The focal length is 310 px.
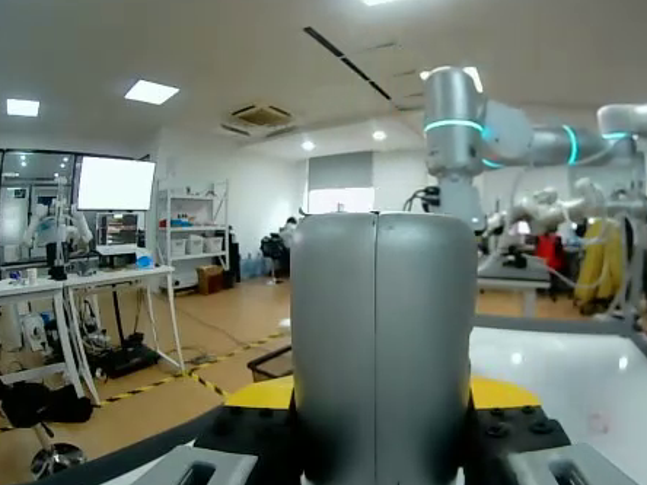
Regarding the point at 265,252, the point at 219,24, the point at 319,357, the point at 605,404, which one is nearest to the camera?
the point at 319,357

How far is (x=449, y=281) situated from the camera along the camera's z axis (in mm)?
70

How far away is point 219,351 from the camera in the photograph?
7.695 ft

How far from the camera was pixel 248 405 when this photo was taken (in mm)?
83

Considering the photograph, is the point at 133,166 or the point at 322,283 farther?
the point at 133,166

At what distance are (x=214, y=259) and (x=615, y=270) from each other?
5.586m

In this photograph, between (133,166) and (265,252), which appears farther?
(265,252)

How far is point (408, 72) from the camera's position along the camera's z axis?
9.190 ft

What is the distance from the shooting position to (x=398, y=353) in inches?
2.68

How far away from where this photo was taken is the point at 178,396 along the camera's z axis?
5.241 ft

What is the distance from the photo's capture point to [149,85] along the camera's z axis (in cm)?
280.7

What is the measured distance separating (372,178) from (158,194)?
3700 mm

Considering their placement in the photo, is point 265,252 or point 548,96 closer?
point 548,96

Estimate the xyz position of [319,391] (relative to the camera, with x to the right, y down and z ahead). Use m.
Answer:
(-0.002, 0.038, 0.074)

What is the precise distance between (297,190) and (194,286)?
9.347 ft

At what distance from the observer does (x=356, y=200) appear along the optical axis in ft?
18.509

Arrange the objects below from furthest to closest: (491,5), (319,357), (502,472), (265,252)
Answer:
(265,252)
(491,5)
(319,357)
(502,472)

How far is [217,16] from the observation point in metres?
1.884

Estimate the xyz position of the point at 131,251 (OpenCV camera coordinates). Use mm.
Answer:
(-1337, 52, 1835)

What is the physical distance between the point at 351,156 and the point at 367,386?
5.807 meters

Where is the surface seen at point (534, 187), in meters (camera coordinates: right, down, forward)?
(3.179, -0.887, 3.883)

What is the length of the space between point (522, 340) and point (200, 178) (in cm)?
512.7

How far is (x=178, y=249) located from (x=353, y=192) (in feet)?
10.558
